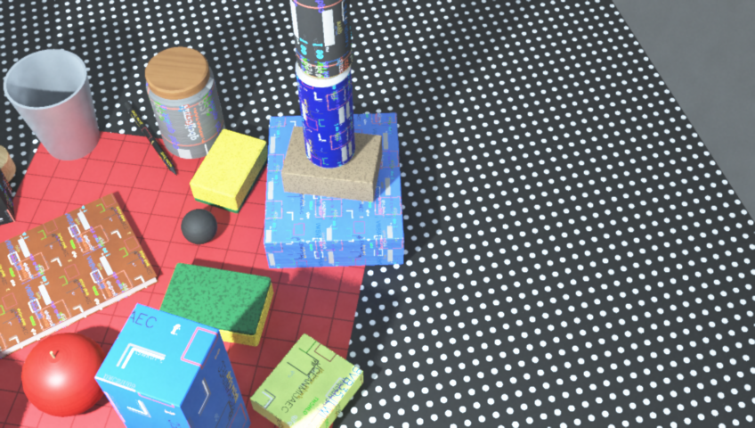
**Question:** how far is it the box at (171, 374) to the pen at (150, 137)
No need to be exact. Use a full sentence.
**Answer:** A string stretched from the box at (171, 374) to the pen at (150, 137) would measure 0.46 meters.

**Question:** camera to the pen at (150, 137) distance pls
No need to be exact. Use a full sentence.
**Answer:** The distance from the camera to the pen at (150, 137) is 1.09 meters.

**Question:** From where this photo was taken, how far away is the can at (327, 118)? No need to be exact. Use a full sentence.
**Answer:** The camera depth at the can at (327, 118) is 0.88 meters.

